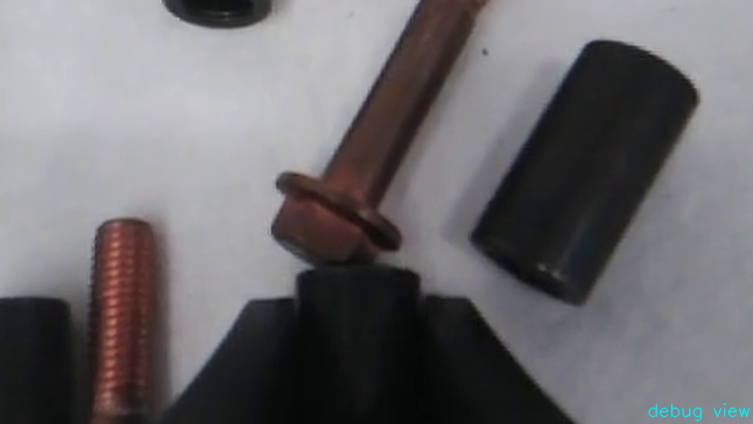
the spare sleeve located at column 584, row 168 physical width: 1.6 cm.
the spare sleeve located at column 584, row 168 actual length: 3.4 cm.
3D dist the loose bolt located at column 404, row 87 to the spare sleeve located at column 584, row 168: 2.8 cm.
